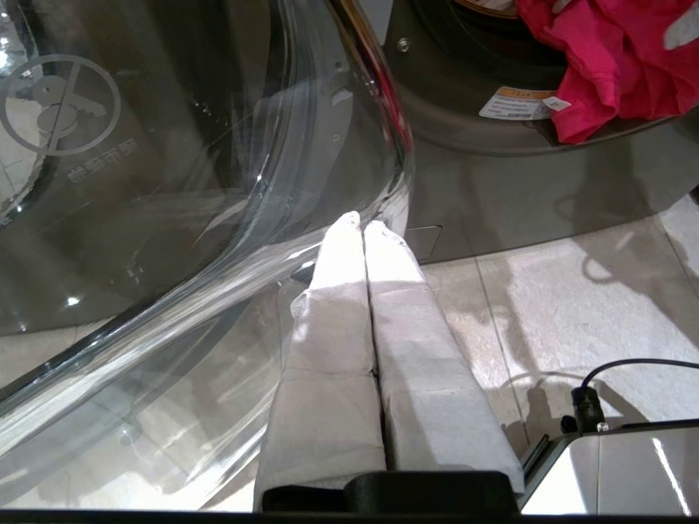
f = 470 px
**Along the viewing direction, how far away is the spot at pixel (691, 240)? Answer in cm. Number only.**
85.8

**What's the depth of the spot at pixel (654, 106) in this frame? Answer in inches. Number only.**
19.9

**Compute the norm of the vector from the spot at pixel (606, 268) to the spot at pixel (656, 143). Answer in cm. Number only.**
28.8

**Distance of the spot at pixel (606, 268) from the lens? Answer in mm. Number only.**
835

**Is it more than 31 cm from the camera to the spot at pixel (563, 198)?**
Yes

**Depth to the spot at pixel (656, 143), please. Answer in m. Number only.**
0.602

